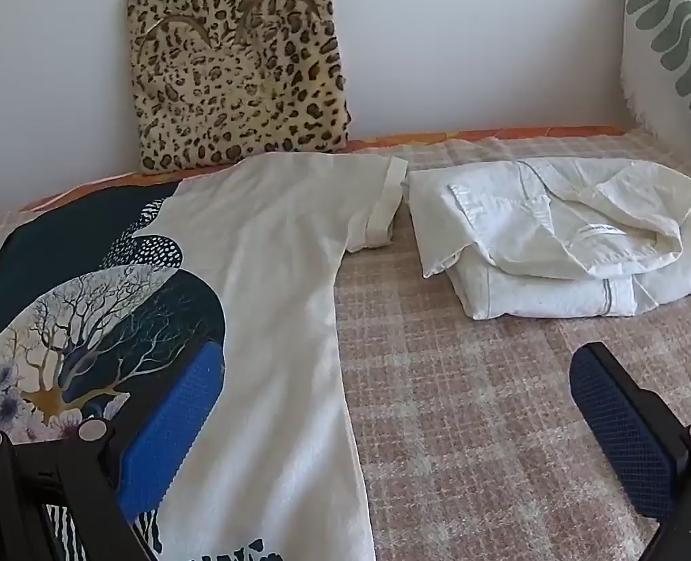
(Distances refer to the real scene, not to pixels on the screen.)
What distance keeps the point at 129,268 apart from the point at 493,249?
356 millimetres

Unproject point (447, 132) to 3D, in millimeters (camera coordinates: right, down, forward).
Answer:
(177, -260, 690)

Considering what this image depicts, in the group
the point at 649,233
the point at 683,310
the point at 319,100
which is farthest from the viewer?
the point at 319,100

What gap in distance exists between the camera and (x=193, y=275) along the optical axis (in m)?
0.379

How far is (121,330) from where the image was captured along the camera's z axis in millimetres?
327

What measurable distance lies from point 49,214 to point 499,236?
66.0 centimetres

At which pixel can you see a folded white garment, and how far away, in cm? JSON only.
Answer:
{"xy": [561, 244], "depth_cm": 26.5}

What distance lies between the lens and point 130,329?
32.8cm

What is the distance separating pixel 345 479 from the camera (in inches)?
8.24

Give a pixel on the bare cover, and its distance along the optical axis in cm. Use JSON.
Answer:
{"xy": [527, 407], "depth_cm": 22.4}

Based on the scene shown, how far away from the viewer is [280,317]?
0.320 metres

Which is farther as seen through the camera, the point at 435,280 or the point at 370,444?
the point at 435,280

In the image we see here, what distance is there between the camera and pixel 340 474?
21.2 cm

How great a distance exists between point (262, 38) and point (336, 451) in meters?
0.575

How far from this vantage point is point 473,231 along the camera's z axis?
0.295 meters

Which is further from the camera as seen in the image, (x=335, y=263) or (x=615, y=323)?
(x=335, y=263)

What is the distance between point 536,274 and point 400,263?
0.120 m

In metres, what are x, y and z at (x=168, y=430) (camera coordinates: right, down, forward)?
(-0.039, 0.034, 0.083)

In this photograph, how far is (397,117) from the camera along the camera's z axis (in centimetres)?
68.1
